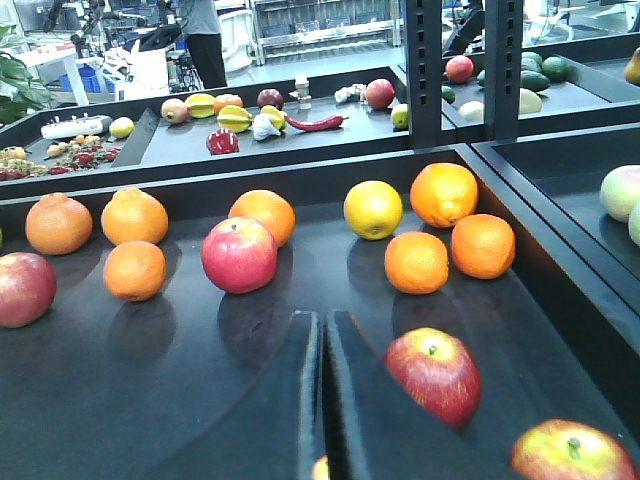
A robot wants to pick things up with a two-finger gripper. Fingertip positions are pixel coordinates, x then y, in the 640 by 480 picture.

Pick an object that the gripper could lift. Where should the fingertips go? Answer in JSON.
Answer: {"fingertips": [[382, 259], [453, 268]]}

